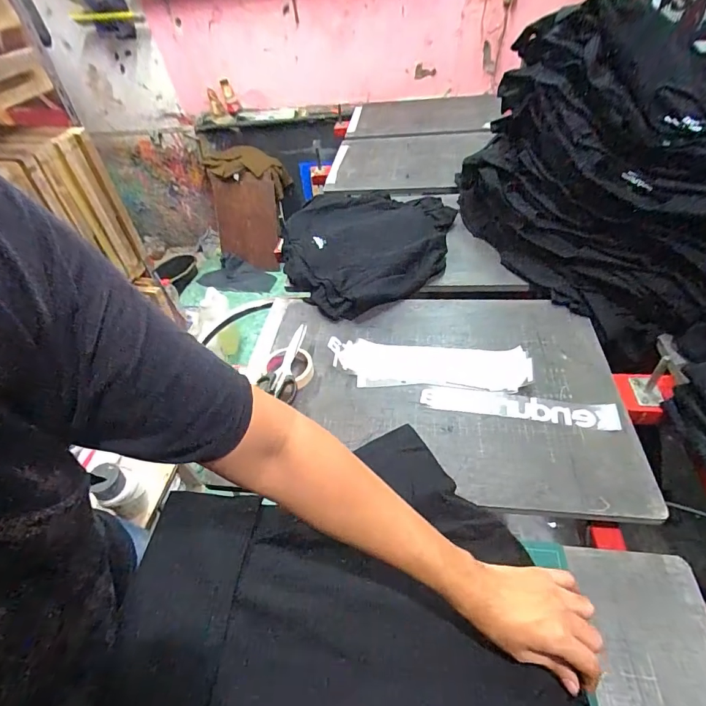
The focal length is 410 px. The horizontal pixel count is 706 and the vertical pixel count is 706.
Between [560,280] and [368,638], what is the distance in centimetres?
74.5

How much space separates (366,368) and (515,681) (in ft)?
1.563

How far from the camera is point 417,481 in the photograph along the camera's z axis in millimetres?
575

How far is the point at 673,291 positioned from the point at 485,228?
1.447 ft

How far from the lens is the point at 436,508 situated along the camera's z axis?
54.1 centimetres

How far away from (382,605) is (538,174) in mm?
852

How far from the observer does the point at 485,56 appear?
211.6 cm

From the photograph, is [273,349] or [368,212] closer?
[273,349]

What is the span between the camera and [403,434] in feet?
2.141

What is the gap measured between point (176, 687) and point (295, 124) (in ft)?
8.979

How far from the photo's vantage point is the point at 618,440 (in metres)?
0.609

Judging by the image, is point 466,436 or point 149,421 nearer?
point 149,421

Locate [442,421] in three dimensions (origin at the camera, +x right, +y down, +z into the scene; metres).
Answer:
(0.145, 0.111, 0.668)

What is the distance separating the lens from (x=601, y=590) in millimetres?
478

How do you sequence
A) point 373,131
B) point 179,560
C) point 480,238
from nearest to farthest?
point 179,560 → point 480,238 → point 373,131

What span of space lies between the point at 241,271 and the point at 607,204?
225.6 centimetres

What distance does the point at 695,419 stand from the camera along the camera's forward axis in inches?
24.95

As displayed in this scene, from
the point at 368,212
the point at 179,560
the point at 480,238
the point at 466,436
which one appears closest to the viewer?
the point at 179,560

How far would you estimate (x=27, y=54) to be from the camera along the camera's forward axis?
113.8 cm

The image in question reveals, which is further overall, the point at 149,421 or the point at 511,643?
the point at 511,643

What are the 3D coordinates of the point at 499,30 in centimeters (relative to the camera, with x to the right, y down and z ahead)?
(71.7, -158.2, 201.9)

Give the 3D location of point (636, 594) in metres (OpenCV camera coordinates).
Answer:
(0.326, 0.278, 0.474)

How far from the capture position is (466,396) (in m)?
0.695
